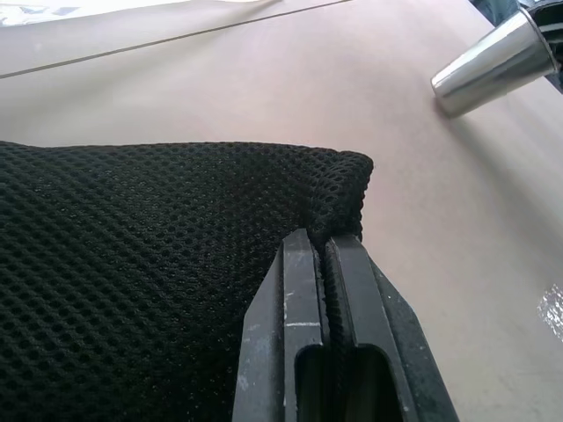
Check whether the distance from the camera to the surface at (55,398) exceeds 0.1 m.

no

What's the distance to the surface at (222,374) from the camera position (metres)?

That's 0.074 m.

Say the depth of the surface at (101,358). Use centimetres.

I'd estimate 7.4 cm.

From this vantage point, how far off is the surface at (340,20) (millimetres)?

Depth: 282 mm.

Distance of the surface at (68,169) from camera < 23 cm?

yes

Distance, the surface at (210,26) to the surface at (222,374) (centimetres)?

~20.9 cm

